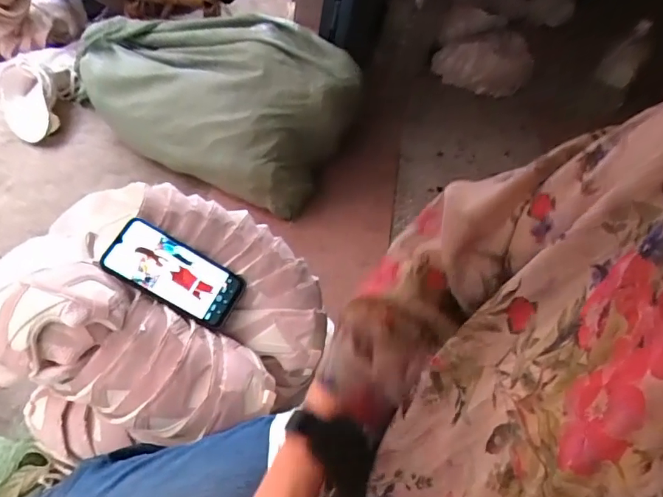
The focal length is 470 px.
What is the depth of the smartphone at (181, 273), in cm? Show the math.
Edge pixels: (114, 239), (232, 309)
Real size across the view ~ 17.4 cm
Size in the image = sqrt((232 - 114)**2 + (309 - 239)**2) = 137 px
Depth = focal length * real size / size in the image = 470 * 17.4 / 137 = 59.7 cm
